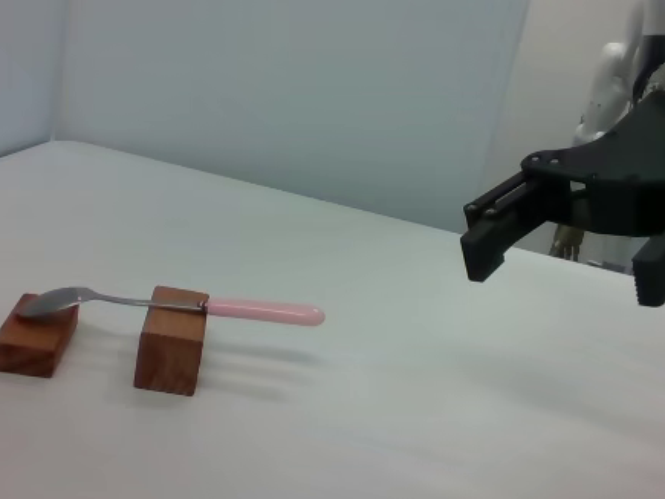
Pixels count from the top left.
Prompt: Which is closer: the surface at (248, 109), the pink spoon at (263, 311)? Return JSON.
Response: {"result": "pink spoon at (263, 311)"}

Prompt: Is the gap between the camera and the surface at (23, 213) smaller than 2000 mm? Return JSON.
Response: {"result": true}

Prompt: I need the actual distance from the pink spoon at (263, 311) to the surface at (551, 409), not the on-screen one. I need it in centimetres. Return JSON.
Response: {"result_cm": 17.0}

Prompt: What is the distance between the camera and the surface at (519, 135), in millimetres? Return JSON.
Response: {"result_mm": 1617}

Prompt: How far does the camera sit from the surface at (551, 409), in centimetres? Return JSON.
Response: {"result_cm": 53.3}

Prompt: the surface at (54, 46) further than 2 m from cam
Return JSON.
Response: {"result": false}

